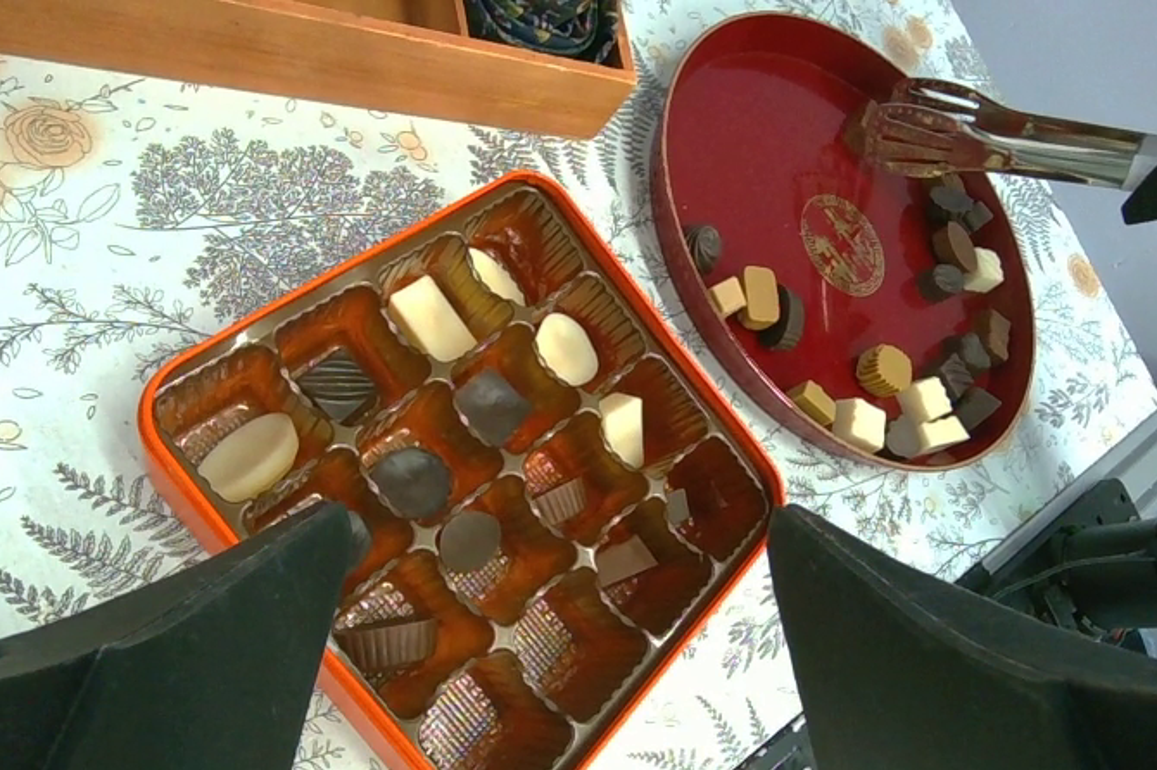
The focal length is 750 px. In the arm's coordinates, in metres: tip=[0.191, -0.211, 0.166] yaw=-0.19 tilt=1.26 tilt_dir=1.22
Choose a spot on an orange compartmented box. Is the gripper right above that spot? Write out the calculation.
Orange compartmented box: pixel (563, 625)
Spot straight below the gripper: (393, 592)
Gap right in the picture ≈ 0.072 m
Gap up in the picture ≈ -0.008 m
Picture right, in the arm's axes = (cos(yaw), sin(yaw)) = (cos(-0.19), sin(-0.19)) = (0.982, -0.189)
Picture up, in the arm's axes = (-sin(yaw), cos(yaw)) = (0.189, 0.982)
Move = gap right × picture right + gap up × picture up = 0.072 × (0.982, -0.189) + (-0.008) × (0.189, 0.982) = (0.069, -0.021) m
New position = tip + move = (0.191, -0.211) + (0.069, -0.021) = (0.260, -0.232) m
Distance to move = √(0.069² + (-0.021)²) = 0.072 m
Lined up (within 0.02 m)? 0.072 ≥ 0.02, so no
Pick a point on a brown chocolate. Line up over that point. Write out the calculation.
Brown chocolate: pixel (783, 335)
Spot straight below the gripper: (393, 592)
Gap right in the picture ≈ 0.193 m
Gap up in the picture ≈ 0.143 m
Picture right, in the arm's axes = (cos(yaw), sin(yaw)) = (cos(-0.19), sin(-0.19)) = (0.982, -0.189)
Picture up, in the arm's axes = (-sin(yaw), cos(yaw)) = (0.189, 0.982)
Move = gap right × picture right + gap up × picture up = 0.193 × (0.982, -0.189) + 0.143 × (0.189, 0.982) = (0.217, 0.104) m
New position = tip + move = (0.191, -0.211) + (0.217, 0.104) = (0.408, -0.107) m
Distance to move = √(0.217² + 0.104²) = 0.241 m
Lined up to begin with (within 0.02 m)? 0.241 ≥ 0.02, so no
